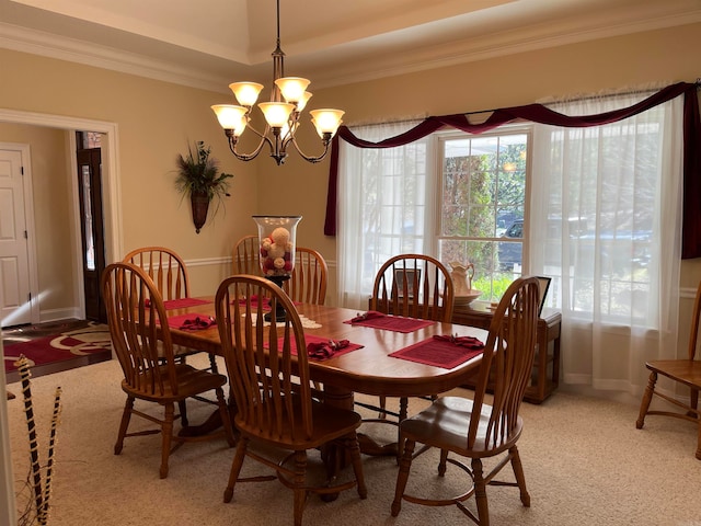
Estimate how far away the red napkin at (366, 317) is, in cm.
291.4
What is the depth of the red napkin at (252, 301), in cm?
314.8
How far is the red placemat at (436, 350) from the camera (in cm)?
223.6
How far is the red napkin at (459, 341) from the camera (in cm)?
235.0
